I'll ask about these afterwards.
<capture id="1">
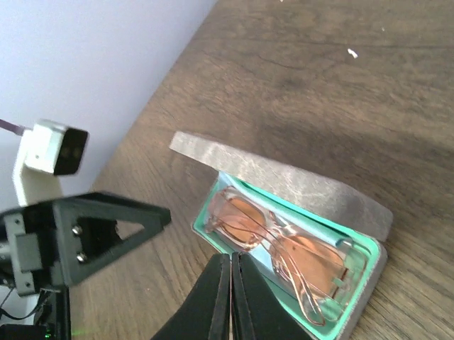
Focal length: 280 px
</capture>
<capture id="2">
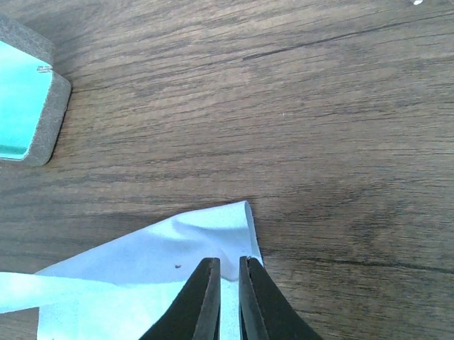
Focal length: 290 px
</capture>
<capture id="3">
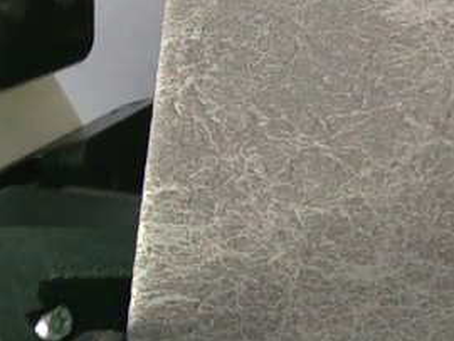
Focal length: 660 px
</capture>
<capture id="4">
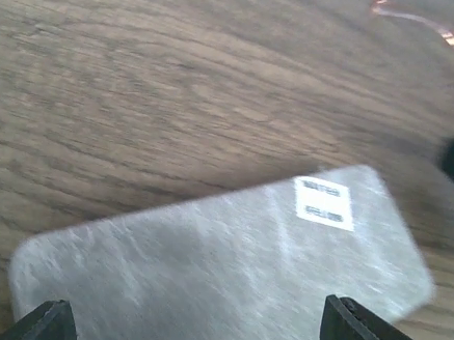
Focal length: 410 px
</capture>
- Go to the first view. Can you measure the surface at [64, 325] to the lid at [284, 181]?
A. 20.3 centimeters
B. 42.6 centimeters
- B.
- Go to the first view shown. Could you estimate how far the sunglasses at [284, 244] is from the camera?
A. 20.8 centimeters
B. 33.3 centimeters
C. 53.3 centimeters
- A.
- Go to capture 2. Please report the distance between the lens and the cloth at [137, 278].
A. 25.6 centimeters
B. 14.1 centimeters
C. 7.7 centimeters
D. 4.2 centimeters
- B.
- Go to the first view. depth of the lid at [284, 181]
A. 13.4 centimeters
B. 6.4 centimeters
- A.
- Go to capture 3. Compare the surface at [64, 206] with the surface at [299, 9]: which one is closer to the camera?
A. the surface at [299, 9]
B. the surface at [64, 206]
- A.
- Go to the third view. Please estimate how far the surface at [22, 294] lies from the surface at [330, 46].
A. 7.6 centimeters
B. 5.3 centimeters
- A.
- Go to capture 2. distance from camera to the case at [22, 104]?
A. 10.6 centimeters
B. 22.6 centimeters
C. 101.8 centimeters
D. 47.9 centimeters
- B.
